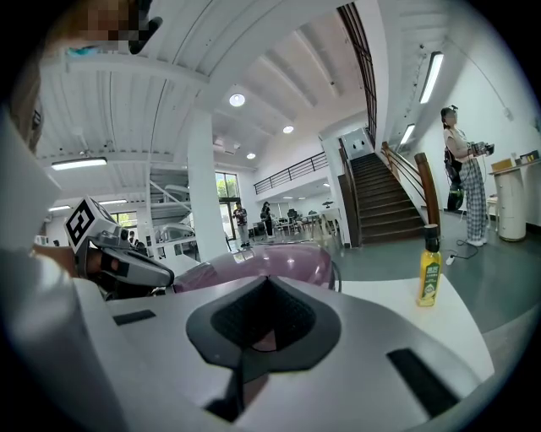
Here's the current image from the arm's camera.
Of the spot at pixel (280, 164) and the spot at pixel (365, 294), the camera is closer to the spot at pixel (365, 294).
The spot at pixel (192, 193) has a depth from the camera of 124cm.
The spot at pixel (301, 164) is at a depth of 662cm.
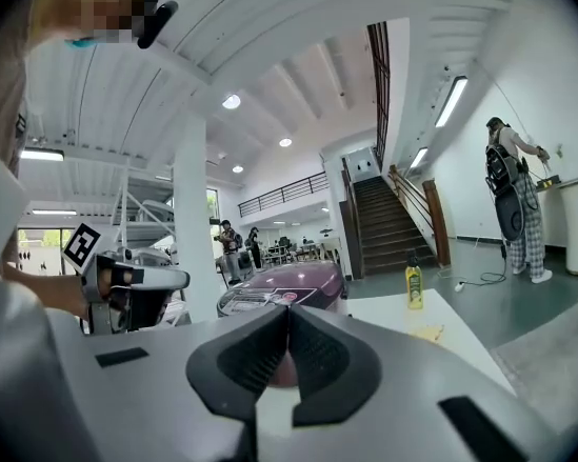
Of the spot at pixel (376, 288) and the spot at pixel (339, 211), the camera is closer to the spot at pixel (376, 288).
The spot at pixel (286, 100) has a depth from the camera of 525cm.
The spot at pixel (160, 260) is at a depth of 144cm.
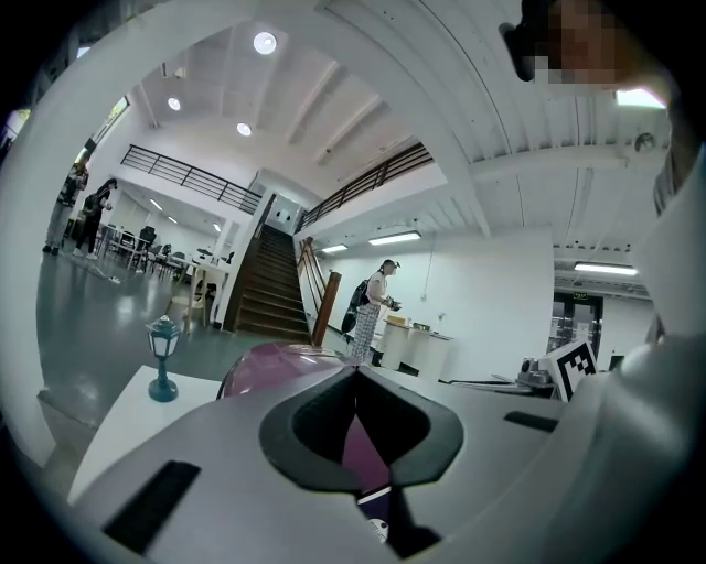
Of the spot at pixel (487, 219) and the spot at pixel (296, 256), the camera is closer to the spot at pixel (487, 219).
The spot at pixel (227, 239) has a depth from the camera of 482cm.
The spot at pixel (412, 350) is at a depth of 265cm.
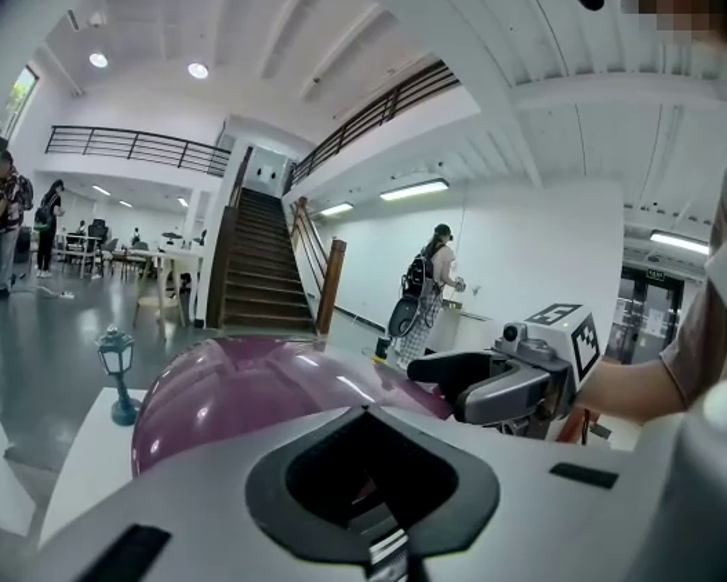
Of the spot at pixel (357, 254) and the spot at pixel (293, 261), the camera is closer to the spot at pixel (293, 261).
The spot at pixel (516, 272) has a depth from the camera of 209cm.
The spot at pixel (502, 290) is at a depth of 219cm.
